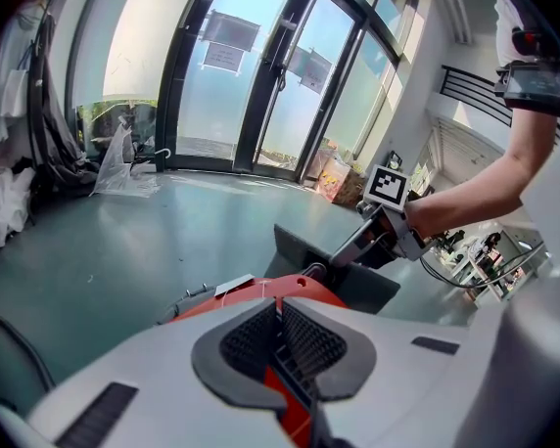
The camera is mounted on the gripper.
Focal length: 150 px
**From where this photo was taken, how far away is the surface at (232, 97)? Answer in a sentence.**
The depth of the surface at (232, 97) is 105 centimeters.

**dist the surface at (274, 182) to the surface at (349, 235)? Answer in a sentence.**
The actual distance between the surface at (274, 182) and the surface at (349, 235) is close to 101 centimeters.

**Is the surface at (244, 250) nearer to the camera than the surface at (231, 166), or the other way round? Answer in a sentence.**
For the surface at (231, 166) versus the surface at (244, 250), closer to the camera is the surface at (244, 250).

